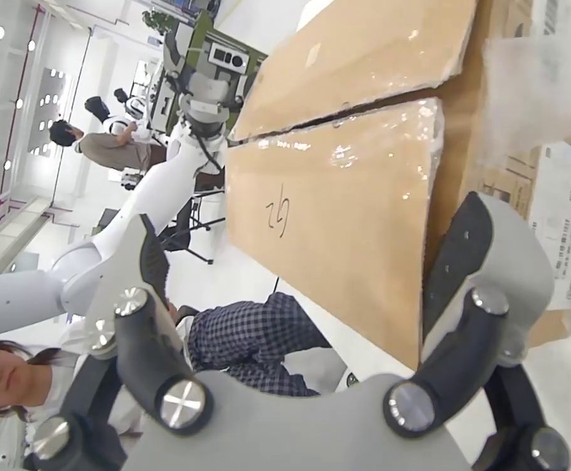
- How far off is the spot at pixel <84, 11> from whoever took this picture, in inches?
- about 188.4 inches
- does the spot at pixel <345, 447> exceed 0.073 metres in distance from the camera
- nope
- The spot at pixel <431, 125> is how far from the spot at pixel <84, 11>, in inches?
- about 274.7 inches
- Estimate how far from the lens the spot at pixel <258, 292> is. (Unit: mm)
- about 2117 millimetres
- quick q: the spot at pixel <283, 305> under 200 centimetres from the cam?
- yep
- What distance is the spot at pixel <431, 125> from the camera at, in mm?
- about 118 millimetres
